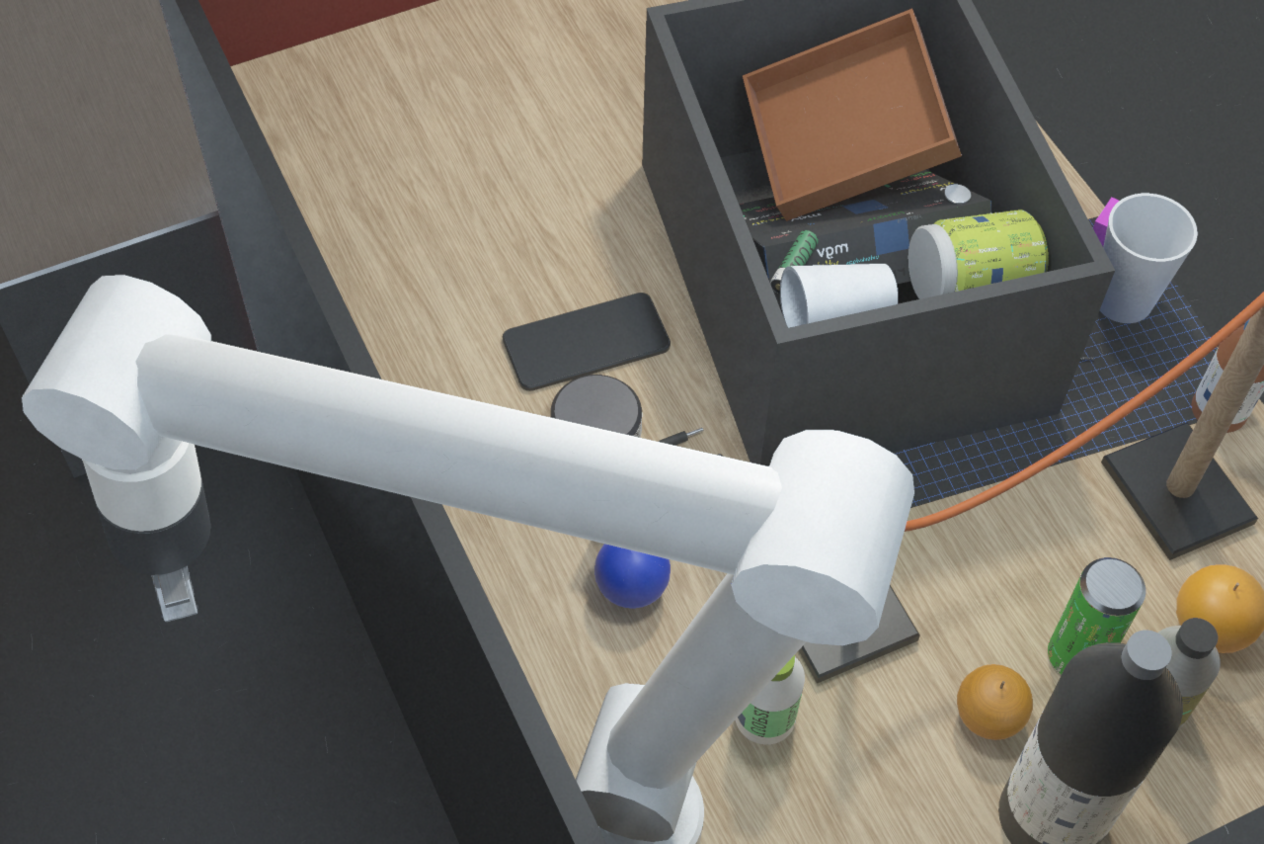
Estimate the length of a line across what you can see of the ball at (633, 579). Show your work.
Real size ≈ 6.2 cm
Edge pixels: (595, 570), (665, 587)
Size in pixels = √((665 − 595)² + (587 − 570)²) = 72 px
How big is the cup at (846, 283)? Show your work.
Real size ≈ 10.0 cm
Edge pixels: (780, 298), (892, 274)
Size in pixels = √((892 − 780)² + (298 − 274)²) = 115 px
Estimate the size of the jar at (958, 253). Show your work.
Real size ≈ 12.1 cm
Edge pixels: (908, 264), (1043, 235)
Size in pixels = √((1043 − 908)² + (264 − 235)²) = 138 px
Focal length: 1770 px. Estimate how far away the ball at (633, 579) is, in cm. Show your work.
Distance from the camera = focal length × real size ÷ size in pixels = 1770 × 6.2 ÷ 72 = 152.4 cm
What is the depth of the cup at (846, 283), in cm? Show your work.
Distance from the camera = focal length × real size ÷ size in pixels = 1770 × 10.0 ÷ 115 = 153.9 cm
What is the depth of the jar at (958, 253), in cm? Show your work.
Distance from the camera = focal length × real size ÷ size in pixels = 1770 × 12.1 ÷ 138 = 155.2 cm
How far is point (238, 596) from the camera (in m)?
2.388
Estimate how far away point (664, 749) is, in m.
1.226
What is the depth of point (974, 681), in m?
1.472
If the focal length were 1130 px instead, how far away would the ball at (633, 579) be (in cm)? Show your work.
Distance from the camera = focal length × real size ÷ size in pixels = 1130 × 6.2 ÷ 72 = 97.3 cm
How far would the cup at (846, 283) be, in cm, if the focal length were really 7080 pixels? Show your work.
Distance from the camera = focal length × real size ÷ size in pixels = 7080 × 10.0 ÷ 115 = 615.7 cm
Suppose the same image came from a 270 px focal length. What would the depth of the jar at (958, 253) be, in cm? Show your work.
Distance from the camera = focal length × real size ÷ size in pixels = 270 × 12.1 ÷ 138 = 23.7 cm
